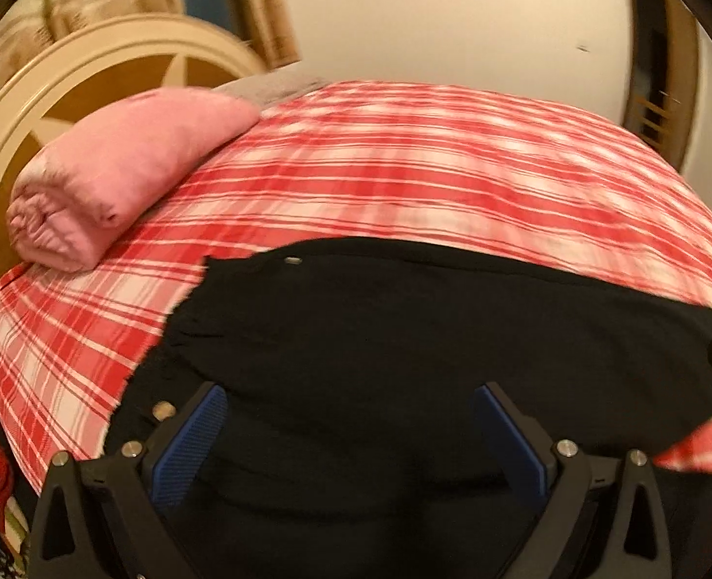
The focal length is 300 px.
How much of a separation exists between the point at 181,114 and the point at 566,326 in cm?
65.5

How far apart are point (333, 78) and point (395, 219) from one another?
62.03 inches

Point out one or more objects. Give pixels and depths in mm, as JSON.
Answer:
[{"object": "red-and-white checked bedsheet", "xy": [406, 172], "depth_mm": 391}, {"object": "pink pillow", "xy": [113, 172], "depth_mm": 289}, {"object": "black cloth pants", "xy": [381, 338], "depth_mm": 202}]

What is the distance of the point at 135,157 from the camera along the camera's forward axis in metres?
0.32

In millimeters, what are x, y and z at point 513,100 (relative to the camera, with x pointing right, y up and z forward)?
(600, 721, 850)

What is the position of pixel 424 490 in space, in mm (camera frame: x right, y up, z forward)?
(37, -106, 129)

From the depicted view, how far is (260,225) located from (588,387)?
1.196 ft

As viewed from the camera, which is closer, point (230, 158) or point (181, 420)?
point (181, 420)

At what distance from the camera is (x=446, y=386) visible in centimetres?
17.7

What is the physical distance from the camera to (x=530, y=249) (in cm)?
28.0

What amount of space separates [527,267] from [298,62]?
1.68 metres

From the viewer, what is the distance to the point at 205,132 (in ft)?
1.54

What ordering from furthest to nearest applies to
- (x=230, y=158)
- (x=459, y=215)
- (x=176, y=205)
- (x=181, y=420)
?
1. (x=230, y=158)
2. (x=176, y=205)
3. (x=459, y=215)
4. (x=181, y=420)

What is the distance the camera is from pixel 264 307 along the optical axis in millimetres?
216

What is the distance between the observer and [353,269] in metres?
0.25

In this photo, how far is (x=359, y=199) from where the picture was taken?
0.35 m

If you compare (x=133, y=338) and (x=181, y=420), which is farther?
(x=133, y=338)

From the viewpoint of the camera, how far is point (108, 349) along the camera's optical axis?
0.733 ft
